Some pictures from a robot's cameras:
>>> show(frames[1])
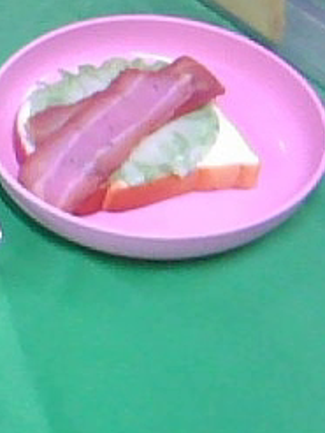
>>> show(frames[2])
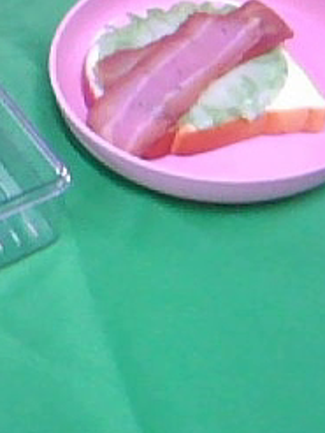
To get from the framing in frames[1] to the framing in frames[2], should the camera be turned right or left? left
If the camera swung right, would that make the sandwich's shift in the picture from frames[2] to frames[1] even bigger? yes
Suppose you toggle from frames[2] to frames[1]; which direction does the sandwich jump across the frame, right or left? left
